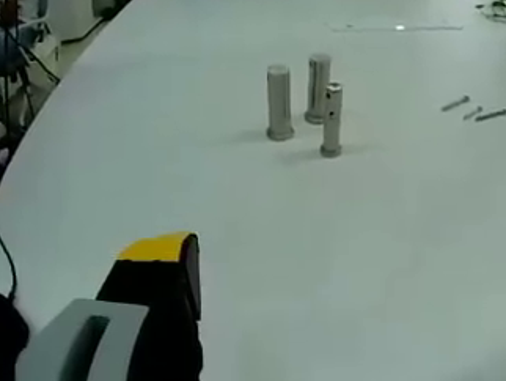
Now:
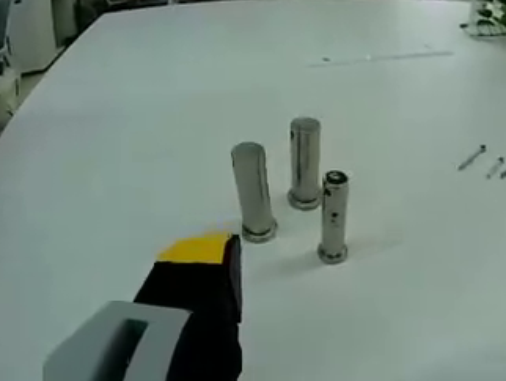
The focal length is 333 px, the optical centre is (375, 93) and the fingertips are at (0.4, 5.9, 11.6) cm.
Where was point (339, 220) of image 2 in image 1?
[335, 117]
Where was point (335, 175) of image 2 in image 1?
[335, 87]
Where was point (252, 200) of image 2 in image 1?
[277, 112]
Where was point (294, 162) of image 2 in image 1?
[310, 89]
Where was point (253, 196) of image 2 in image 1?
[279, 108]
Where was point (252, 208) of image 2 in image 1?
[277, 117]
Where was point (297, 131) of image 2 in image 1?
[314, 63]
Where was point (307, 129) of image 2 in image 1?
[321, 63]
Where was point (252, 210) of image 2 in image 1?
[277, 118]
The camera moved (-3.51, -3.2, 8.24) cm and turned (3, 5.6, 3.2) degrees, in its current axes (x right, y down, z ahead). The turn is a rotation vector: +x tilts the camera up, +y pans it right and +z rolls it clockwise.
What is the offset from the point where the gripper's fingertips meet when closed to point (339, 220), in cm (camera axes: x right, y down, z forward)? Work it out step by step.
Match in image 1: (335, 117)
Lens distortion: too large to triangulate
Estimated depth ≈ 17.4 cm
Right of the camera ≈ -2.0 cm
Down from the camera ≈ 7.0 cm
From the fingertips = (right, down, depth) - fingertips = (-2.0, 7.0, 17.4) - (0.4, 5.9, 11.6) = (-2.4, 1.1, 5.8) cm
Between the fingers? no
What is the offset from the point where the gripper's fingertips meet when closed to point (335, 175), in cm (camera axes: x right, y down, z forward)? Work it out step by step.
Match in image 1: (335, 87)
Lens distortion: small
Corrected for the turn = (335, 87) rotated by (-3, -5.6, -3.2) degrees = (302, 108)
Parallax in y = 108 - 175 = -67 px
Pixels from centre = 108 - 93 = 15 px
Depth = (focal length * move down - pixels from centre * move ahead) / parallax = (333 * (-3.2) - 15 * 8.24) / (-67) = (-1065.6 - 123.6) / (-67) = -1189.2 / (-67) = 17.7 cm
Right of the camera = (x - centre x) * depth / focal length = (335 - 375) * 17.7 / 333 = -2.1 cm
Down from the camera = (y - centre y) * depth / focal length = (175 - 93) * 17.7 / 333 = 4.4 cm
From the fingertips = (right, down, depth) - fingertips = (-2.1, 4.4, 17.7) - (0.4, 5.9, 11.6) = (-2.5, -1.5, 6.1) cm
Between the fingers? no
